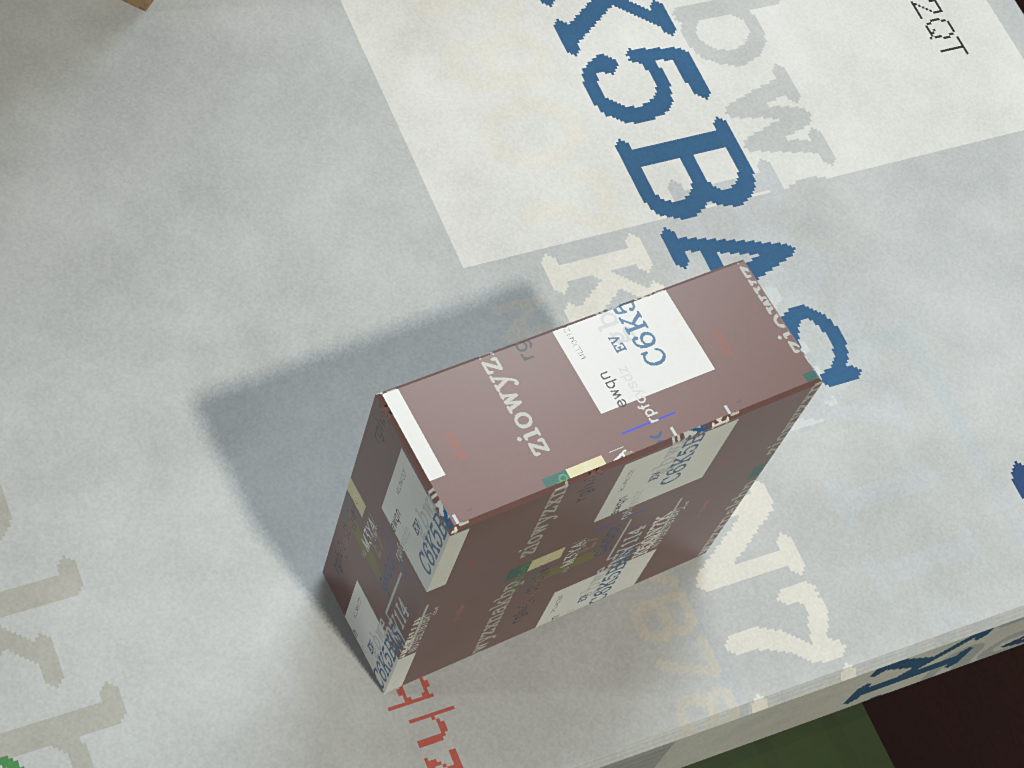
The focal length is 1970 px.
Input: how far is it the box near (560,469) to the point at (689,420)
I need it in centimeters.
Output: 2.6 centimeters
Input: What's the camera's distance to the point at (516,633)? I need it in centimeters.
Output: 39.9 centimeters
Input: Using depth, how far is the point at (548,542) from the point at (94,506)? I need it in centimeters.
Output: 9.9 centimeters
Input: Estimate the camera's range to the box near (560,469). I need it in centimeters.
Output: 33.5 centimeters
Input: Depth reading at the point at (548,542)? I need it in centimeters.
Output: 35.7 centimeters
Input: From the camera, how far is the point at (689,420)? I need it in centimeters.
Output: 34.5 centimeters
Input: Report the depth value at the point at (668,323). I need it in centimeters.
Output: 35.5 centimeters
